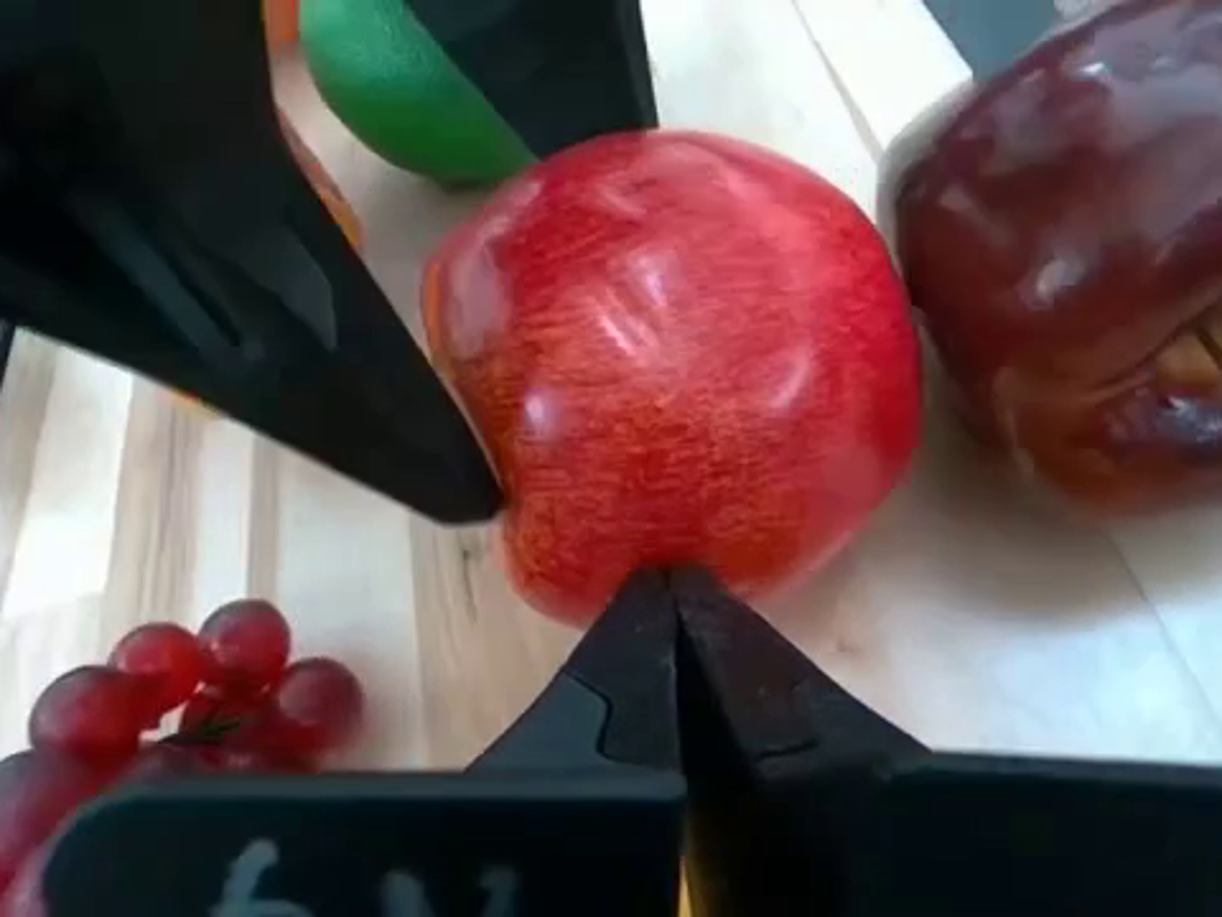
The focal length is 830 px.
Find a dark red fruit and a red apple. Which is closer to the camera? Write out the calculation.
Dark red fruit: at (31, 790), depth ~ 13.1 cm
Red apple: at (670, 322), depth ~ 10.7 cm
Depths: 10.7 < 13.1
Answer: red apple
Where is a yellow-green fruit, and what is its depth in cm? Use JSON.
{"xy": [398, 92], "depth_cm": 19.8}
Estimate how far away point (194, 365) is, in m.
0.10
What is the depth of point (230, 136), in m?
0.07
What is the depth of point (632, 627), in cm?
8.6
